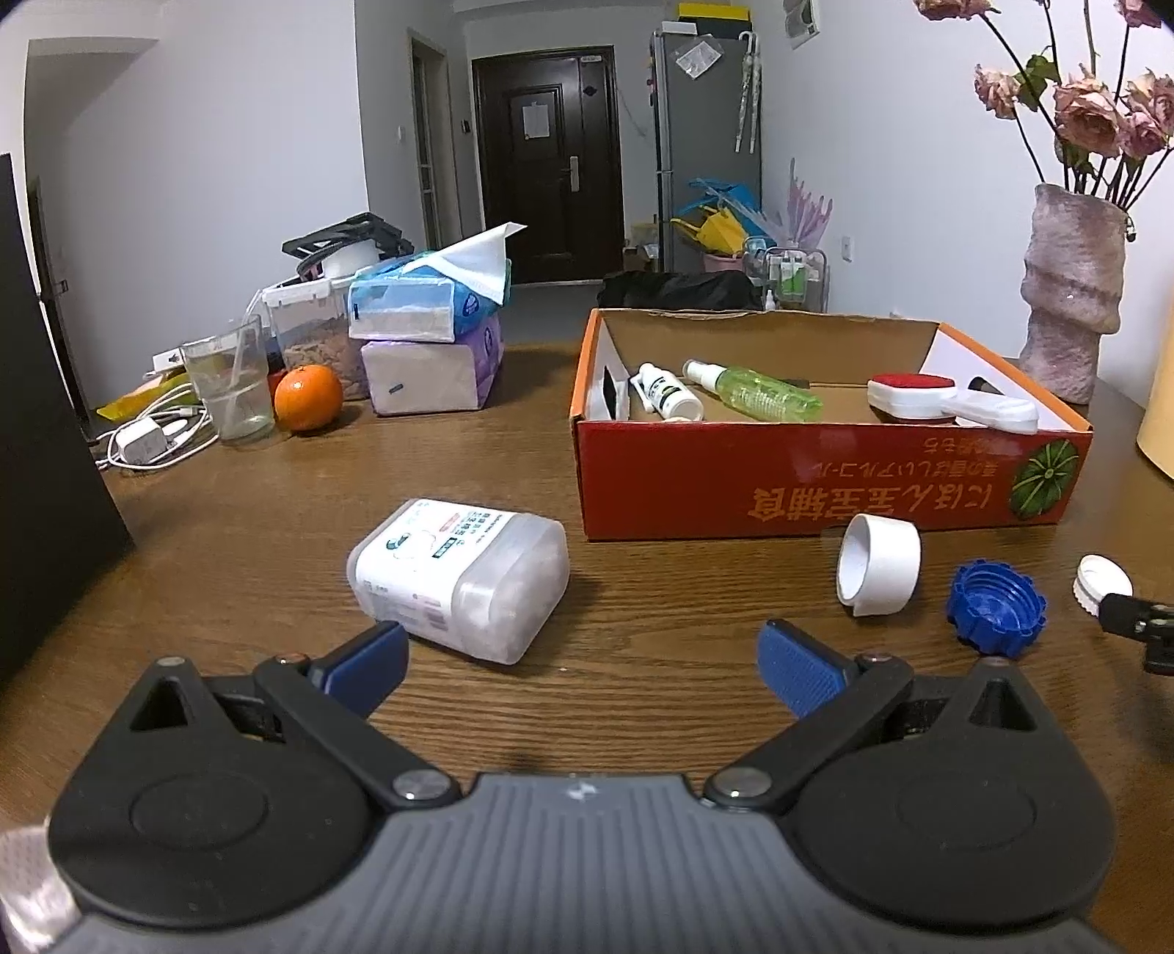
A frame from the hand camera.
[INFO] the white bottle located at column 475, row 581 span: 9.4cm
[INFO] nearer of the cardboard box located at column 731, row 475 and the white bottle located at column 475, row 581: the white bottle
